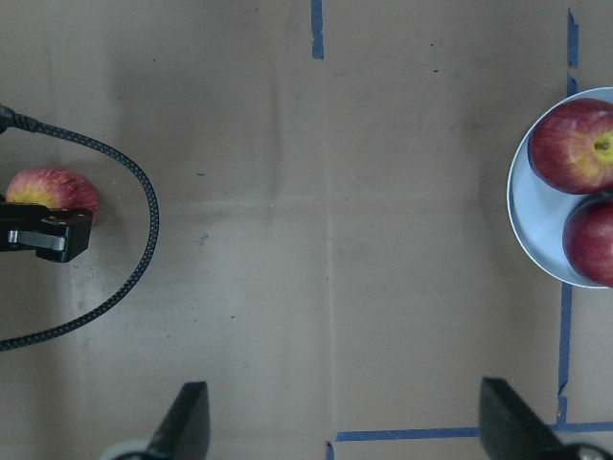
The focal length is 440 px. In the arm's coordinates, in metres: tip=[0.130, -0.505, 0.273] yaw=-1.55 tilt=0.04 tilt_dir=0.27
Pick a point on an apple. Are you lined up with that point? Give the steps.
Apple: pixel (571, 141)
Going straight down, the gripper lands at: (325, 275)
Error right in the picture ~ 0.196 m
Error up in the picture ~ 0.117 m
Picture right, in the arm's axes = (cos(yaw), sin(yaw)) = (cos(-1.55), sin(-1.55)) = (0.021, -1.000)
Picture up, in the arm's axes = (-sin(yaw), cos(yaw)) = (1.000, 0.021)
Move = error right * picture right + error up * picture up = 0.196 * (0.021, -1.000) + 0.117 * (1.000, 0.021) = (0.121, -0.194) m
New position = tip + move = (0.130, -0.505) + (0.121, -0.194) = (0.251, -0.699) m
Distance to move = sqrt(0.121**2 + (-0.194)**2) = 0.229 m
Lined up (within 0.02 m)? 0.229 >= 0.02, so no
